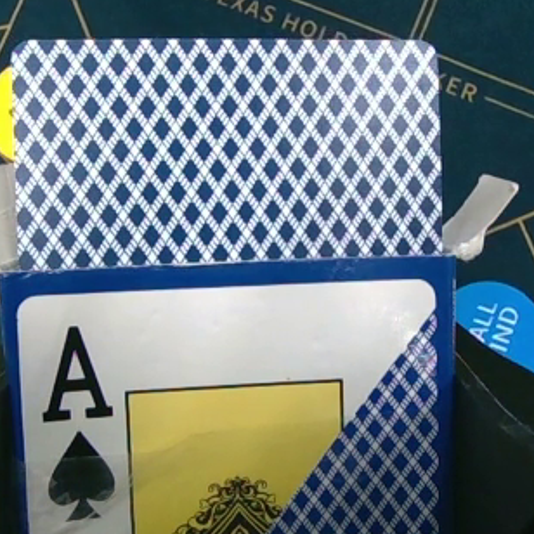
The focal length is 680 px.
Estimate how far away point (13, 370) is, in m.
0.094
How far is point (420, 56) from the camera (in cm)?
10.2
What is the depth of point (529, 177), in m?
0.300
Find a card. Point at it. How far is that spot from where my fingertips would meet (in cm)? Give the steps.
Where the fingertips would meet: at (250, 311), depth ≈ 14.9 cm
Card: at (184, 397), depth ≈ 9.6 cm
Forward = object depth − fingertip depth = 9.6 − 14.9 = -5.3 cm
Right of the fingertips ≈ -0.7 cm
Down from the fingertips ≈ 0.6 cm
Straight-line distance = √(forward² + right² + down²) = √((-5.3)² + (-0.7)² + 0.6²) = 5.4 cm
